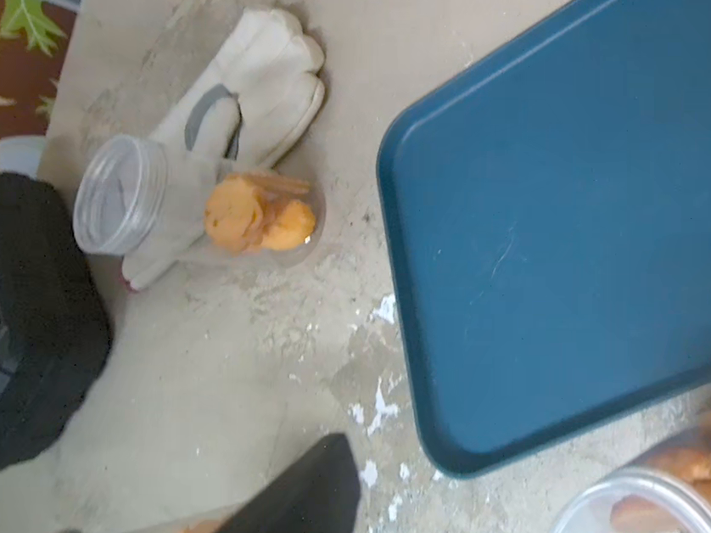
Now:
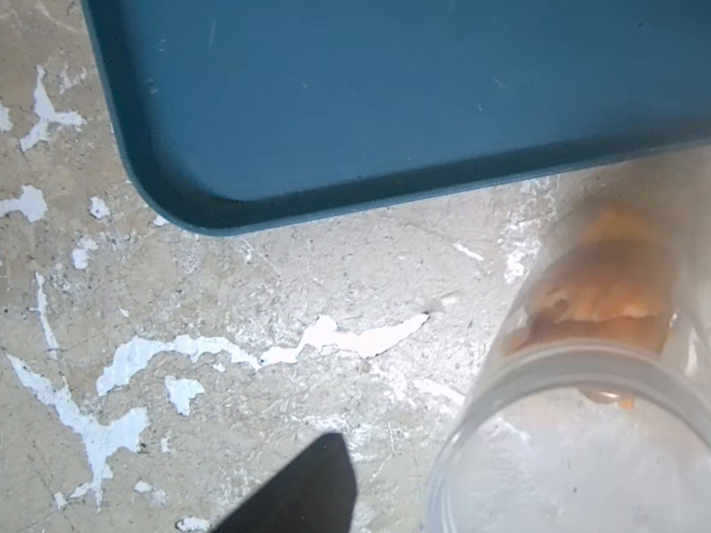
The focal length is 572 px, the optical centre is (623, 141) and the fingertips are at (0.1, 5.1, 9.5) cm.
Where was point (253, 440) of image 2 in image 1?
out of view
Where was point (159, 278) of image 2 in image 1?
[436, 523]
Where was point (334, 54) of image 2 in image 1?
[532, 334]
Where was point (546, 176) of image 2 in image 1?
[676, 398]
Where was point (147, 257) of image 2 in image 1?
[429, 506]
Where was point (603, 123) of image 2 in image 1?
[703, 347]
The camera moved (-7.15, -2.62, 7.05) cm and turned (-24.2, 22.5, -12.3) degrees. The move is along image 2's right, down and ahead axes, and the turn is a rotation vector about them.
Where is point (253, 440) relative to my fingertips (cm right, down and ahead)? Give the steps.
Match in image 1: out of view, so can't triangulate
Estimated depth ≈ 23.8 cm
Right of the camera ≈ -15.4 cm
Down from the camera ≈ 11.6 cm
From the fingertips = (right, down, depth) - fingertips = (-15.4, 11.6, 23.8) - (0.1, 5.1, 9.5) = (-15.5, 6.5, 14.3) cm
If I closed now, would that point be between the fingertips? no
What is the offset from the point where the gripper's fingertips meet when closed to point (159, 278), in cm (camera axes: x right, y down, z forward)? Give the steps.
Match in image 1: (436, 523)
Lens distortion: small, but non-square pixels can throw off triangulation
Estimated depth ≈ 23.1 cm
Right of the camera ≈ -18.8 cm
Down from the camera ≈ 5.2 cm
From the fingertips = (right, down, depth) - fingertips = (-18.8, 5.2, 23.1) - (0.1, 5.1, 9.5) = (-18.9, 0.1, 13.6) cm
If I closed now, would that point be between the fingertips? no
